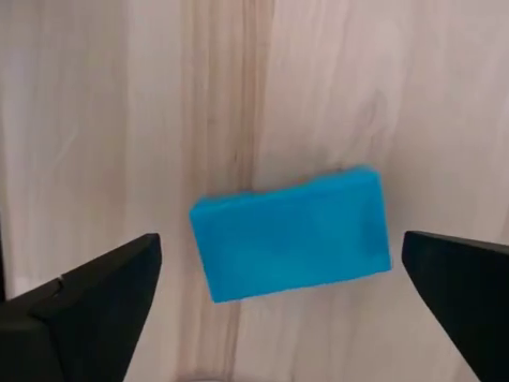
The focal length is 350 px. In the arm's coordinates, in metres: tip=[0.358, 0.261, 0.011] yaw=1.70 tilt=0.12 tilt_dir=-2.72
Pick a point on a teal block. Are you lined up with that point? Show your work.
Teal block: pixel (289, 234)
Spot straight below the gripper: (286, 246)
Offset right in the image ≈ 0.001 m
Offset up in the image ≈ 0.004 m
Image right, in the arm's axes = (cos(yaw), sin(yaw)) = (cos(1.70), sin(1.70)) = (-0.129, 0.992)
Image up, in the arm's axes = (-sin(yaw), cos(yaw)) = (-0.992, -0.129)
Move = offset right · image right + offset up · image up = 0.001 · (-0.129, 0.992) + 0.004 · (-0.992, -0.129) = (-0.004, 0.000) m
New position = tip + move = (0.358, 0.261) + (-0.004, 0.000) = (0.354, 0.261) m
Distance to move = √((-0.004)² + 0.000²) = 0.004 m
Lined up (within 0.02 m)? 0.004 < 0.02, so yes
